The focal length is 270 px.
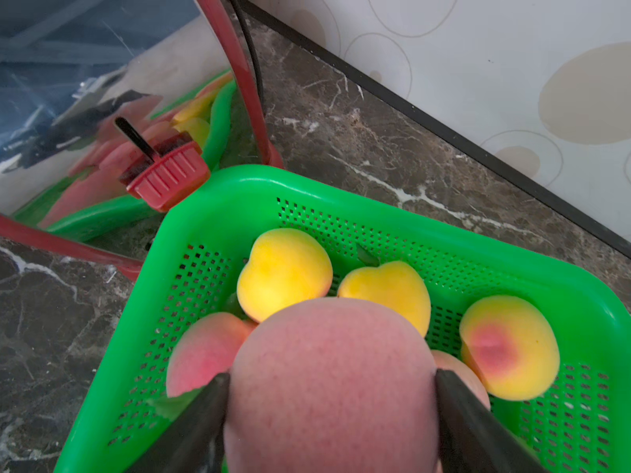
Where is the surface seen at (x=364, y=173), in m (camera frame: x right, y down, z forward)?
(0.060, -0.070, 0.315)

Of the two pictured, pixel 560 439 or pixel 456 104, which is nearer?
pixel 560 439

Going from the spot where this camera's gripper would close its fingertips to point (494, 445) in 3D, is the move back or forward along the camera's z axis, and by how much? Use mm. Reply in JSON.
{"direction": "back", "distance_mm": 36}

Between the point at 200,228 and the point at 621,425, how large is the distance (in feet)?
1.12

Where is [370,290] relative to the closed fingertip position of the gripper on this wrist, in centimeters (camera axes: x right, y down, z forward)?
(3.7, -0.9, 11.8)

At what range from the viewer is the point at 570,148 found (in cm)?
29.0

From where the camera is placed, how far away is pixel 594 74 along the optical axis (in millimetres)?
230

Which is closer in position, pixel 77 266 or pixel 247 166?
pixel 247 166

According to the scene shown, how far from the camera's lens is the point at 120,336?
17.6cm

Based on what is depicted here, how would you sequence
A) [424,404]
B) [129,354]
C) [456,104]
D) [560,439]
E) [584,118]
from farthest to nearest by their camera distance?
[456,104] → [584,118] → [560,439] → [129,354] → [424,404]

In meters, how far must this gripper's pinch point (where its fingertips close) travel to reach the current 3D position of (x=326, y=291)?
0.13

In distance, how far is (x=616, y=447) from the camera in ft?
0.58

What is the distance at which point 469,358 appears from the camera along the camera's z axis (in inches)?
8.95

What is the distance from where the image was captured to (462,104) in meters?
0.33

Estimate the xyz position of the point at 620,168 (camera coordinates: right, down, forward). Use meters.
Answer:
(0.347, -0.072, 0.273)

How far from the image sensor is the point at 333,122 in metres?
0.33

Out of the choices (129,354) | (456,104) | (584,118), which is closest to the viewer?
(129,354)

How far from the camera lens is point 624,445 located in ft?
0.57

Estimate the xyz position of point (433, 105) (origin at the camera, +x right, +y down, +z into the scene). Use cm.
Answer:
(16.2, -16.6, 34.7)

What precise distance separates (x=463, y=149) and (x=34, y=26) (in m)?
0.38

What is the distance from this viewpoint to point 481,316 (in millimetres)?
227

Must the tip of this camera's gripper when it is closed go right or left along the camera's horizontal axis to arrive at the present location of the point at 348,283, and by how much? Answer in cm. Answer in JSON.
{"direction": "right", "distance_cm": 2.1}

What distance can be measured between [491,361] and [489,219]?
0.17 m

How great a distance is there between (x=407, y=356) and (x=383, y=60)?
36.8cm

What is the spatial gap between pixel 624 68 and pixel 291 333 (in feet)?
1.17

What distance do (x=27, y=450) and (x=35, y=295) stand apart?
124 mm
